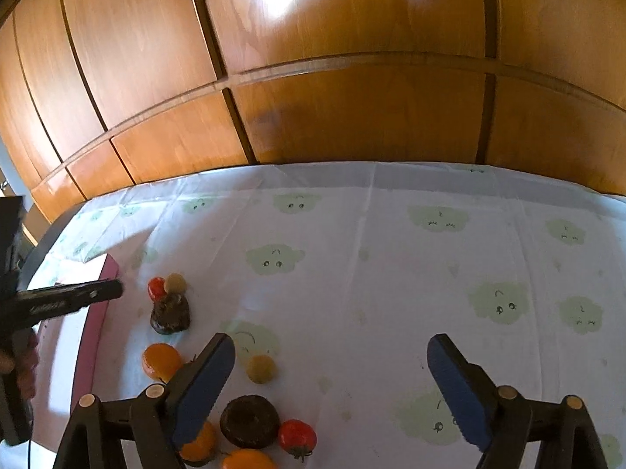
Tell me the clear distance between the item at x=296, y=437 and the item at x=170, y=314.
13.8cm.
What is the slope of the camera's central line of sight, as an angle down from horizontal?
44 deg.
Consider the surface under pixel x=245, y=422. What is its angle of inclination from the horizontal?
9 deg.
